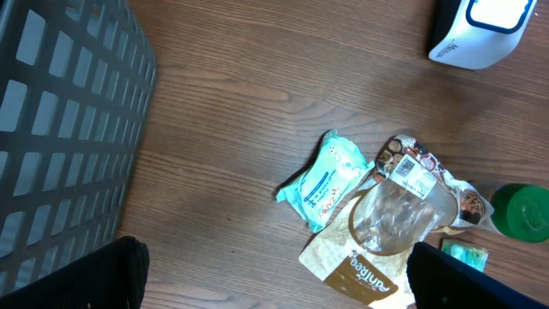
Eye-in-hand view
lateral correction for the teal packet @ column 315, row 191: right
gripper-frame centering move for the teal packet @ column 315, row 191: right: 5.0 cm / down: 12.5 cm
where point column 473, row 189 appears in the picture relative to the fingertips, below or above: above
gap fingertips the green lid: 36.2 cm
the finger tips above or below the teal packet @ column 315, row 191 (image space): below
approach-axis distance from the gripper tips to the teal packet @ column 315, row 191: 22.6 cm
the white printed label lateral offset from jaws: right: 17.2 cm
